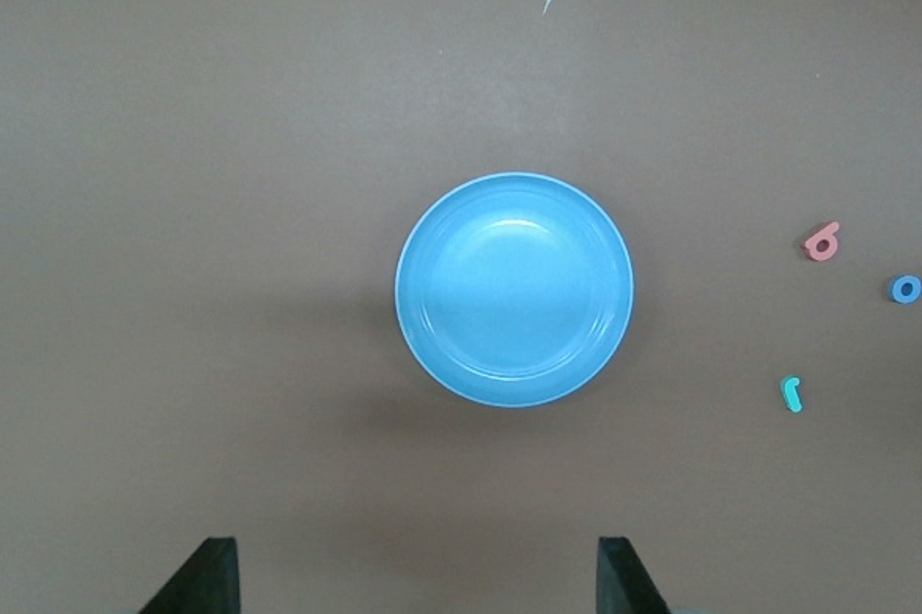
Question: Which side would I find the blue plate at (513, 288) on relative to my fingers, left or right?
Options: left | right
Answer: right

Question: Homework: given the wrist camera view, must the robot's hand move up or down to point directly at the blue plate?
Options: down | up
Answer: up

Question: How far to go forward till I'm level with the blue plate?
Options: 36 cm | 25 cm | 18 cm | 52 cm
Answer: 36 cm

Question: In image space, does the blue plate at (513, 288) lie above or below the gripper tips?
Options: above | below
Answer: above

